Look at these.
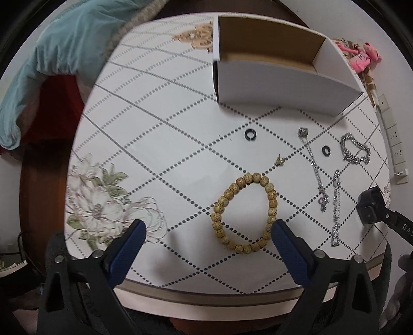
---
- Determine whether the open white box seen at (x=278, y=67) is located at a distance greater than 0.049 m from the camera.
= yes
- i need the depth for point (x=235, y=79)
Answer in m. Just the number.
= 0.134
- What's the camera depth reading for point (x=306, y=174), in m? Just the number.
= 0.158
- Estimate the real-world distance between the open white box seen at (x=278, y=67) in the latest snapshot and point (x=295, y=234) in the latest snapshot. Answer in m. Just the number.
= 0.172
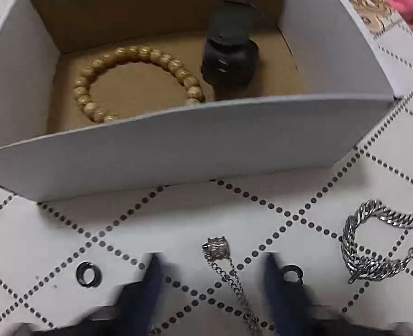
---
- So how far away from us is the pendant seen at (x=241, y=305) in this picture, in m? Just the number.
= 0.127
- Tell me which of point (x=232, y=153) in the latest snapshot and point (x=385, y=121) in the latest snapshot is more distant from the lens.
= point (x=385, y=121) in the latest snapshot
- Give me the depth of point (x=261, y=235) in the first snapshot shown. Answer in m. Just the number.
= 0.152
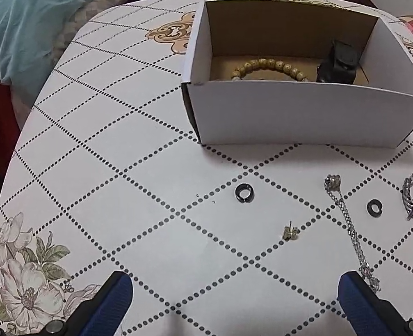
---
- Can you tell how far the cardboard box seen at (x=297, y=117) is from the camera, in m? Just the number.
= 0.167
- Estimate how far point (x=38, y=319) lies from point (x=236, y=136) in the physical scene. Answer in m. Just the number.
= 0.235
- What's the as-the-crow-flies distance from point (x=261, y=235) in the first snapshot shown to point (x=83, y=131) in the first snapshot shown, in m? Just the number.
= 0.299
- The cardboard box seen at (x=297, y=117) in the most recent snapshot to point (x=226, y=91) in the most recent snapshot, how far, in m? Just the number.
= 0.055
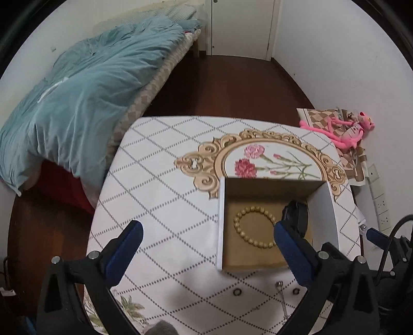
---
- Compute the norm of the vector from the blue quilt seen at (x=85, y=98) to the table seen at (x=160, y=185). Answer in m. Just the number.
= 0.258
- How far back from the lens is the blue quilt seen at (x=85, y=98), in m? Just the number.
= 0.233
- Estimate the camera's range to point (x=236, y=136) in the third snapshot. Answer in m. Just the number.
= 0.193
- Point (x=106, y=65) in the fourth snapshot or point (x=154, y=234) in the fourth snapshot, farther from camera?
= point (x=106, y=65) in the fourth snapshot
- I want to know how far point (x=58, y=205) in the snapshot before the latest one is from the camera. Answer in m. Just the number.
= 0.201
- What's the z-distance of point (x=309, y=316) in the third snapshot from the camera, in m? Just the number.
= 0.137
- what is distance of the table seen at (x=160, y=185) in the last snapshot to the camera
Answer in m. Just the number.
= 0.283
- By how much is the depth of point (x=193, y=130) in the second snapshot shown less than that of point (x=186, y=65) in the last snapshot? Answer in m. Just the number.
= 1.478
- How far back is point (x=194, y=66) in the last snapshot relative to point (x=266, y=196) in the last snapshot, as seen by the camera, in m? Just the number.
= 1.290
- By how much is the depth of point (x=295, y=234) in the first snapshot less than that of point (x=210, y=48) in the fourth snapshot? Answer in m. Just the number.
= 1.548
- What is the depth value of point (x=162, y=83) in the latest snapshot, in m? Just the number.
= 0.568
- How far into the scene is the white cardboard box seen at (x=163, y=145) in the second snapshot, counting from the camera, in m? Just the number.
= 0.102
